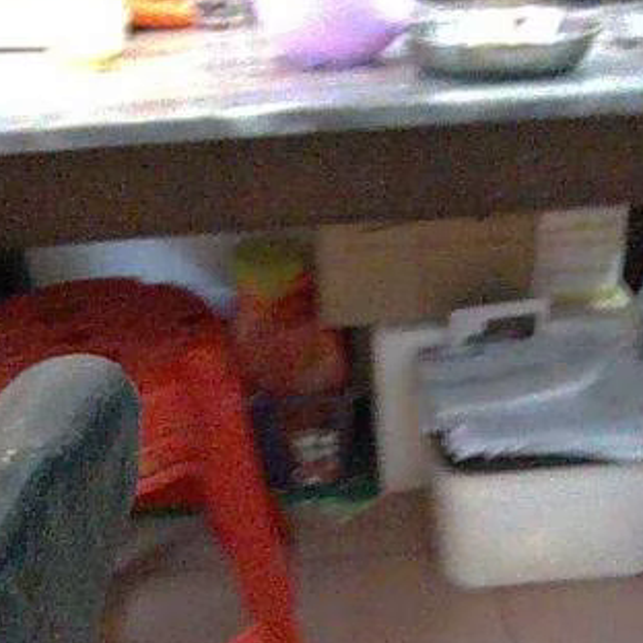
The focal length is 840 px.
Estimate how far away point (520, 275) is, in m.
1.20
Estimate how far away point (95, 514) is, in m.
0.09
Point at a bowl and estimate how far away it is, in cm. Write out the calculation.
Pixel: (336, 17)
Endpoints: (258, 17), (413, 17)
Apparent size = 413 - 258 = 155 px
Physical size: about 12.3 cm
Depth = focal length * physical size / apparent size = 840 * 12.3 / 155 = 66.7 cm
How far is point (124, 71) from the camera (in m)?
0.74
